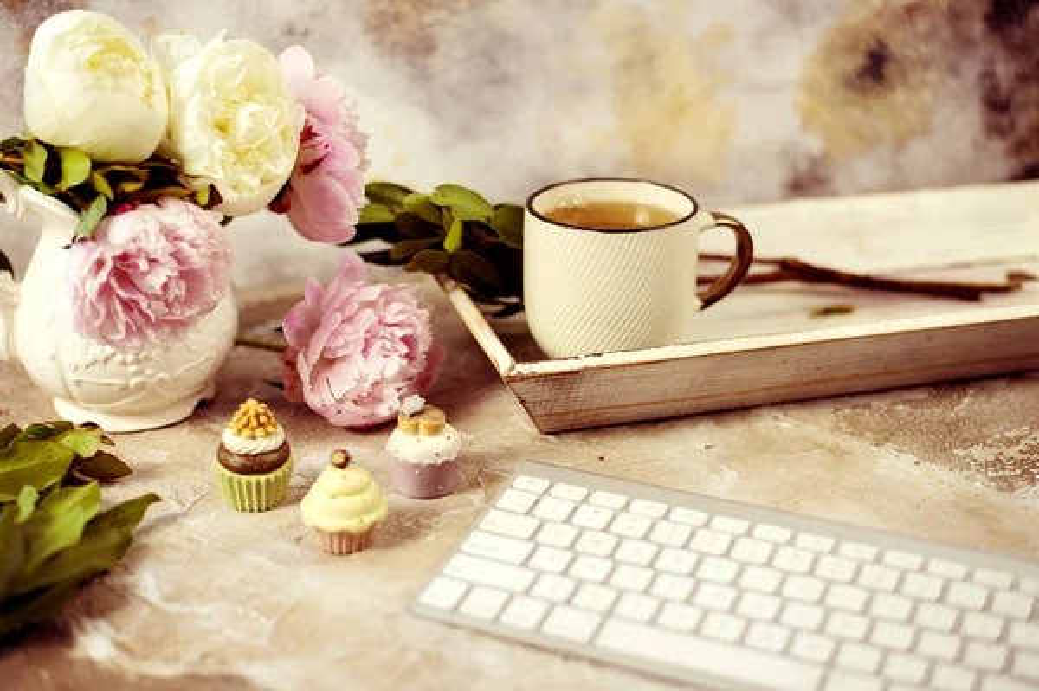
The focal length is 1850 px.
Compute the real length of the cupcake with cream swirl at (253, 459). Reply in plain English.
Looks like 51 mm.
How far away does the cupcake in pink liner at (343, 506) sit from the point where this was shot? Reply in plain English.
Maybe 811 mm.
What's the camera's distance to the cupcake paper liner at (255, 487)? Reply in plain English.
Estimated at 852 mm.
